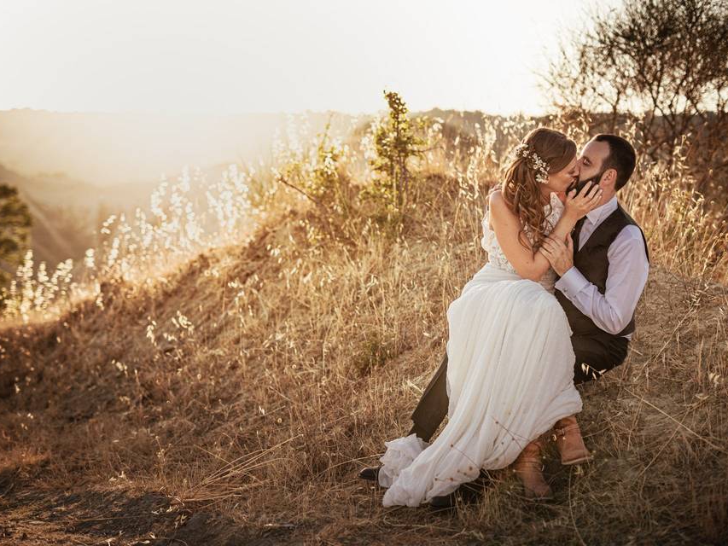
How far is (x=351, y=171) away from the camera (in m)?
8.17

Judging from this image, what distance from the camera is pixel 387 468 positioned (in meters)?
3.68

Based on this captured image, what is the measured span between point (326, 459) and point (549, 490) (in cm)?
157

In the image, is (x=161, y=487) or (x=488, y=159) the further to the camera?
(x=488, y=159)

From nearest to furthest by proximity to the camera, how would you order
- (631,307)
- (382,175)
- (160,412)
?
(631,307), (160,412), (382,175)

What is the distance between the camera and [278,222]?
27.1ft

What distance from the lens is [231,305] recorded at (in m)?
7.34

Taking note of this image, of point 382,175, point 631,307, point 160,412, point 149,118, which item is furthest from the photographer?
point 149,118

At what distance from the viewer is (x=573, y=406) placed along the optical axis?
3.20 meters

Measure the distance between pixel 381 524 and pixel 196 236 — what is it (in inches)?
259

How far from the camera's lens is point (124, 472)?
15.4ft

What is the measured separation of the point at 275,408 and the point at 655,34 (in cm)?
696

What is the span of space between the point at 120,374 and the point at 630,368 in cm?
566

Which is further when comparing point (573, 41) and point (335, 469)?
point (573, 41)

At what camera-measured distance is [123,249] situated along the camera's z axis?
9.70 m

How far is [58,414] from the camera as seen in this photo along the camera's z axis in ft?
22.4

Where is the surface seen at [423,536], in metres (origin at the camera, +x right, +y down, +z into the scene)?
(0.30, 1.33, 3.13)

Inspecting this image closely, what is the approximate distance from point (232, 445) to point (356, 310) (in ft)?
5.84

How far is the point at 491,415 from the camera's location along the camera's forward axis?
3174 millimetres

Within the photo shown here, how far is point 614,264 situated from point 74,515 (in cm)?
374

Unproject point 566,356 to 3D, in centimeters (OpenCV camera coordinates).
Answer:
(103, 43, 317)

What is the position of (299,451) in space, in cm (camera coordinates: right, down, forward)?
(-45, 126, 439)
